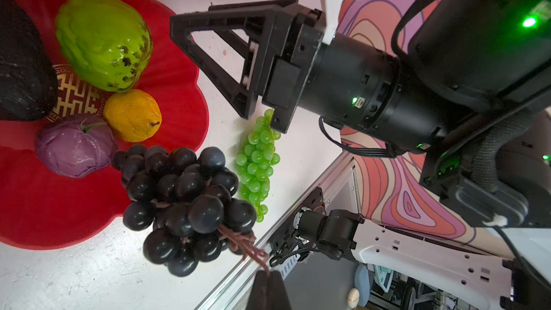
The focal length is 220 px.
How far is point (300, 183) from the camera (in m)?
0.523
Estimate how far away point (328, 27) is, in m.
0.133
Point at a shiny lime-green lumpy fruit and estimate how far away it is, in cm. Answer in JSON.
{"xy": [103, 33], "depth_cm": 18.4}
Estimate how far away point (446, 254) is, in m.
0.318
